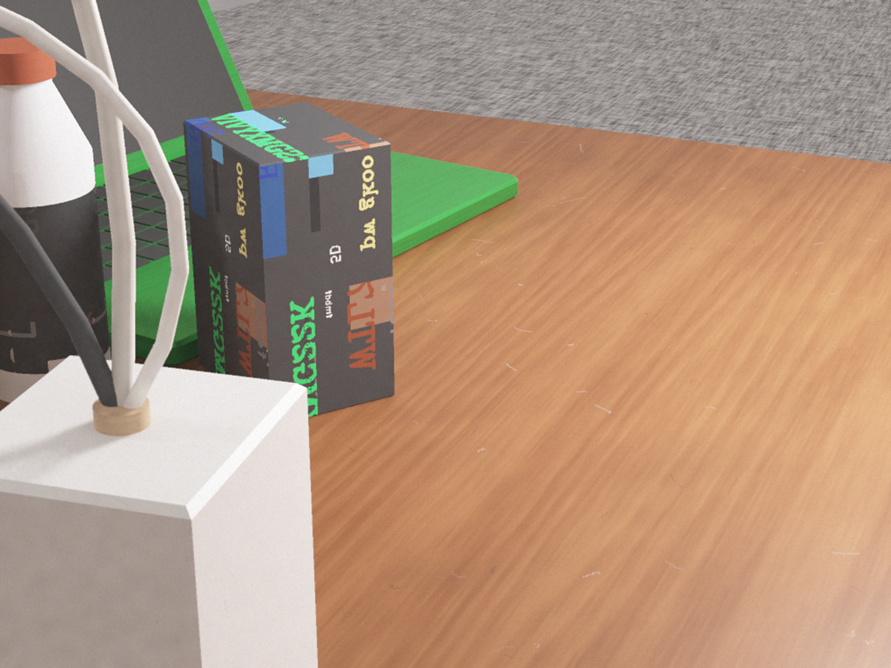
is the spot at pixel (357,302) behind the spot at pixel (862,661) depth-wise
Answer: Yes.
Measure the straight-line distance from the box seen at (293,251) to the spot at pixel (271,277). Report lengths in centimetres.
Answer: 1.4 centimetres.
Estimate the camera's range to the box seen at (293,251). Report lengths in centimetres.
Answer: 67.1 centimetres.
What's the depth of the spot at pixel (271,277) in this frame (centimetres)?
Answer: 67.0 centimetres.
